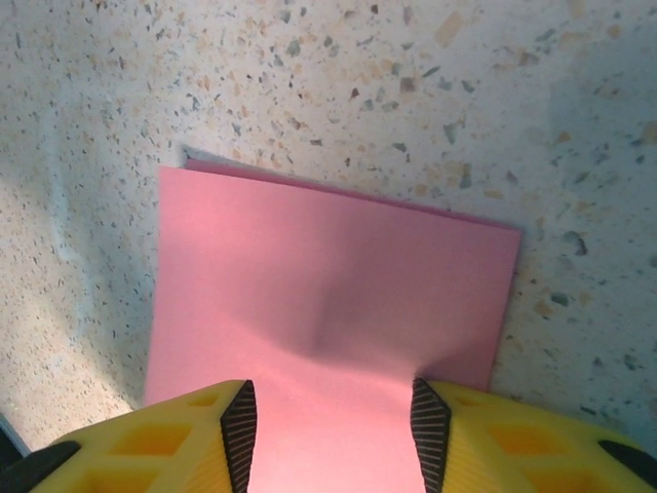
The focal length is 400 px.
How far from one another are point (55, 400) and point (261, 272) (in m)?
0.220

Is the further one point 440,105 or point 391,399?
point 391,399

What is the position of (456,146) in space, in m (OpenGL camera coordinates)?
(0.024, 0.019, -0.075)

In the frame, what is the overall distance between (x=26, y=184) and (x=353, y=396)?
18.8 cm

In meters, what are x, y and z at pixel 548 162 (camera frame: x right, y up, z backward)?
(0.037, 0.015, -0.067)

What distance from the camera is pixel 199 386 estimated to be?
0.465ft

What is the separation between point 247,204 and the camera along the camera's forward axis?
0.351 feet

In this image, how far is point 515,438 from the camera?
70 mm

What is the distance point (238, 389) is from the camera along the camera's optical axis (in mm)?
84

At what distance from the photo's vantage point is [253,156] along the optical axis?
104 mm

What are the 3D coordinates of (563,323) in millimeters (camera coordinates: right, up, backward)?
(42, -13, -72)

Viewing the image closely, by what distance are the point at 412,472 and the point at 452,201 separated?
0.220ft

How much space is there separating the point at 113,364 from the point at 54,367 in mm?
77

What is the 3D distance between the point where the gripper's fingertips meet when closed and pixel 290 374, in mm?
23

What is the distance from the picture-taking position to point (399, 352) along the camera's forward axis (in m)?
0.091

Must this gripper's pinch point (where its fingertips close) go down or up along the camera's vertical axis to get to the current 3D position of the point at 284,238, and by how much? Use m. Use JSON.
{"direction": "up", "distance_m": 0.038}

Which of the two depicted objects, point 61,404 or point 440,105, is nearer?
point 440,105

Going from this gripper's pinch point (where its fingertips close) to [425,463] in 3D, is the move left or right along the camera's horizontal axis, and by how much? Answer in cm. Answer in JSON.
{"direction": "right", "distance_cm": 2.0}

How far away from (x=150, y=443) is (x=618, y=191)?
89 millimetres

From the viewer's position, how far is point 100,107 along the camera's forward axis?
0.138m

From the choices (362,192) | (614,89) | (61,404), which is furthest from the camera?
(61,404)

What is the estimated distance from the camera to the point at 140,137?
0.424 feet

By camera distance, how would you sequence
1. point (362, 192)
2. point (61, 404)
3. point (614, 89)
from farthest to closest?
point (61, 404)
point (362, 192)
point (614, 89)

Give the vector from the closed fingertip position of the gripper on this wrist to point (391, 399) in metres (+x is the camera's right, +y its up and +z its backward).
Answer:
(0.013, -0.001, -0.003)

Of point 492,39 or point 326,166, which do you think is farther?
point 326,166

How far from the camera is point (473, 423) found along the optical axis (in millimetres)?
68
